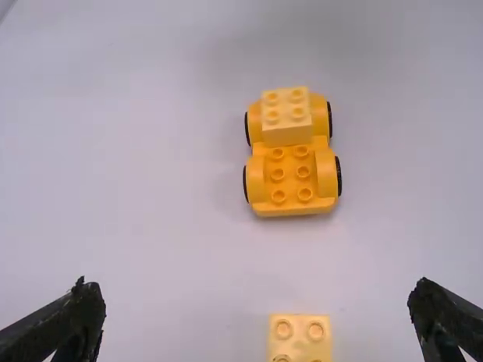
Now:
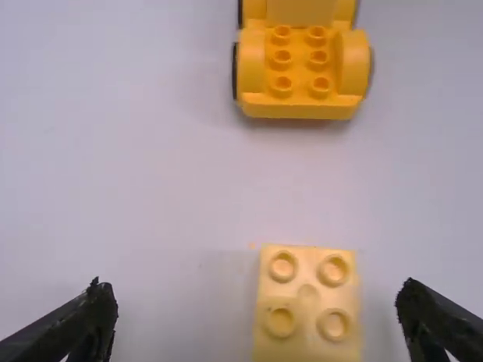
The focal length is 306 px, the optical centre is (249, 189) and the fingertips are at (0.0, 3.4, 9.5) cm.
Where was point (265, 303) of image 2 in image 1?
[271, 355]
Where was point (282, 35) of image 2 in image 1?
[277, 156]
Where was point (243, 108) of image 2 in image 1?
[254, 210]
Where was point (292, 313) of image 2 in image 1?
out of view
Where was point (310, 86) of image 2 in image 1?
[298, 195]
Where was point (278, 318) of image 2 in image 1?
out of view
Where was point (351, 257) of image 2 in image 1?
[327, 321]
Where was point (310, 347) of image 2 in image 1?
out of view
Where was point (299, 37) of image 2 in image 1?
[289, 155]
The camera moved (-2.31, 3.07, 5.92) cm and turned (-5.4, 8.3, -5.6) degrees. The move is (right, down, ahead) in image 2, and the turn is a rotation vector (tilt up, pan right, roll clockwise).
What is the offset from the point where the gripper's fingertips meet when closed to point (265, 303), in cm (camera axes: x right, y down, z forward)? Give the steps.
Match in image 1: (271, 355)
Lens distortion: small
Corrected for the turn = (271, 355) rotated by (5.4, -8.3, 5.6) degrees = (212, 319)
Parallax in x = 212 − 265 = -53 px
Pixels from centre = 212 − 249 = -37 px
Depth = (focal length × move right − pixels from centre × move ahead) ÷ parallax = (306 × (-2.31) − (-37) × 5.92) ÷ (-53) = (-706.86 − (-219.04)) ÷ (-53) = -487.82 ÷ (-53) = 9.2 cm
Right of the camera = (x − centre x) × depth ÷ focal length = (265 − 249) × 9.2 ÷ 306 = 0.5 cm
Down from the camera = (y − centre y) × depth ÷ focal length = (303 − 189) × 9.2 ÷ 306 = 3.4 cm
From the fingertips = (right, down, depth) − fingertips = (0.5, 3.4, 9.2) − (0.0, 3.4, 9.5) = (0.5, 0.0, -0.3) cm
If I closed now, would that point be between the fingertips? yes
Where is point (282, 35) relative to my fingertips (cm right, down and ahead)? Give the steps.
Match in image 1: (277, 156)
Lens distortion: small
Corrected for the turn = (277, 156) rotated by (5.4, -8.3, 5.6) degrees = (237, 127)
Parallax in y = 127 − 35 = 92 px
Pixels from centre = 127 − 189 = -62 px
Depth = (focal length × move down − pixels from centre × move ahead) ÷ parallax = (306 × 3.07 − (-62) × 5.92) ÷ 92 = (939.42 − (-367.04)) ÷ 92 = 1306.46 ÷ 92 = 14.2 cm
Right of the camera = (x − centre x) × depth ÷ focal length = (282 − 249) × 14.2 ÷ 306 = 1.5 cm
Down from the camera = (y − centre y) × depth ÷ focal length = (35 − 189) × 14.2 ÷ 306 = -7.1 cm
From the fingertips = (right, down, depth) − fingertips = (1.5, -7.1, 14.2) − (0.0, 3.4, 9.5) = (1.5, -10.5, 4.7) cm
If I closed now, would that point be between the fingertips? no
